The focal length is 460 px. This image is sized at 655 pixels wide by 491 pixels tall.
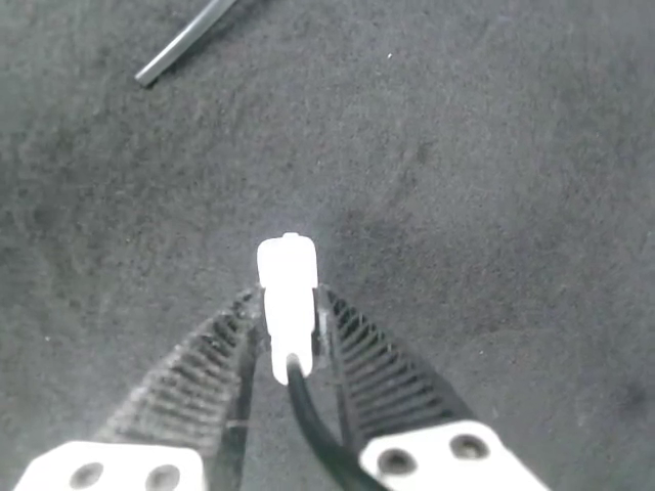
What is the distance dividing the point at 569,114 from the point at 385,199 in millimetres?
67

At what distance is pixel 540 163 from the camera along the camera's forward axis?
0.15 m

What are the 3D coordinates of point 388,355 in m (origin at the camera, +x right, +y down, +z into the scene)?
(0.014, 0.025, 0.099)

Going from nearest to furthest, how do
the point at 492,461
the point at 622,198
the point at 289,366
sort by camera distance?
the point at 492,461 < the point at 289,366 < the point at 622,198

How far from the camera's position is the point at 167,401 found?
0.09m

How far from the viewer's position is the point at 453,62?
14.6cm

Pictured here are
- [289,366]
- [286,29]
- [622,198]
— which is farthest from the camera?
[622,198]

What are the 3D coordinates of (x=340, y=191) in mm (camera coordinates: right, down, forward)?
(6, -15, 150)

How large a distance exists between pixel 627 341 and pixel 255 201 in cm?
14.5

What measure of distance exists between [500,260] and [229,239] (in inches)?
3.62

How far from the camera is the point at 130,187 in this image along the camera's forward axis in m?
0.14

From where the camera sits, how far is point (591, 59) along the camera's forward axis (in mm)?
151

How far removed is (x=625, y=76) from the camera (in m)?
0.15

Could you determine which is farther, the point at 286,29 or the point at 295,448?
the point at 295,448

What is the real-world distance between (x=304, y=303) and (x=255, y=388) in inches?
2.08

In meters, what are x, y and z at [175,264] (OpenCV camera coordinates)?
(-0.047, 0.008, 0.149)

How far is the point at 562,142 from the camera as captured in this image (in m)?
0.15

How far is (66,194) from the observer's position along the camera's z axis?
14.2 cm

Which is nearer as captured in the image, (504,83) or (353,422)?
(353,422)

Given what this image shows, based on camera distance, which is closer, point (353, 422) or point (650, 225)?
point (353, 422)

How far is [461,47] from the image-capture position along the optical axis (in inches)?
5.74

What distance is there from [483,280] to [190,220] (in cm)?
10.0

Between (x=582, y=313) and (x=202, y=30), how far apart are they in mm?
159
